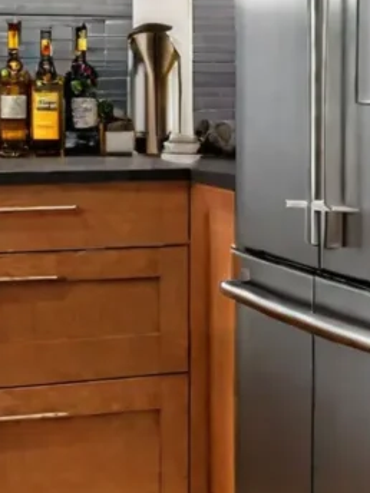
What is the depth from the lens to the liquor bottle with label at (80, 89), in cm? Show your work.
Edge pixels: (81, 25), (83, 153)
Actual size across the line of sight ≈ 36.5 cm
Size in the image = √((83 − 81)² + (153 − 25)²) = 128 px
Focal length ≈ 1200 px
Distance = focal length × actual size ÷ size in the image = 1200 × 36.5 ÷ 128 = 342.2 cm
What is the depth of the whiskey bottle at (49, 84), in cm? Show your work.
Edge pixels: (47, 30), (46, 154)
Actual size across the line of sight ≈ 33.9 cm
Size in the image = √((47 − 46)² + (154 − 30)²) = 124 px
Distance = focal length × actual size ÷ size in the image = 1200 × 33.9 ÷ 124 = 328.1 cm
